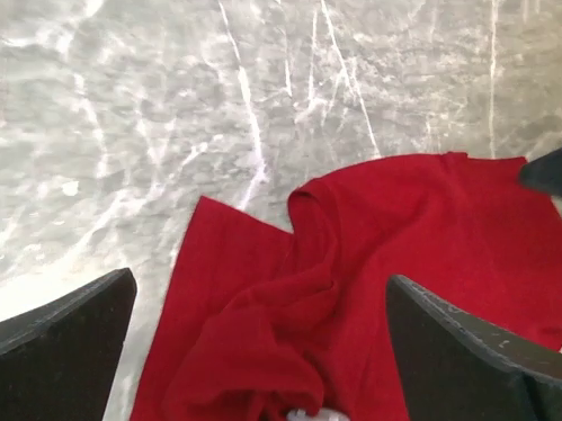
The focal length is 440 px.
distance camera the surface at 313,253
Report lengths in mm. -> approx. 348 mm
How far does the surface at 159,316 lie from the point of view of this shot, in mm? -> approx. 316 mm
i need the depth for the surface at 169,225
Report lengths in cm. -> approx. 33.4 cm
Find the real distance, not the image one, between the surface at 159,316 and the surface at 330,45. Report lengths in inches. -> approx. 11.2 in
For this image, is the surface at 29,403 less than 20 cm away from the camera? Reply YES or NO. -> YES
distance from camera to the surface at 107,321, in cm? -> approx. 12.5 cm
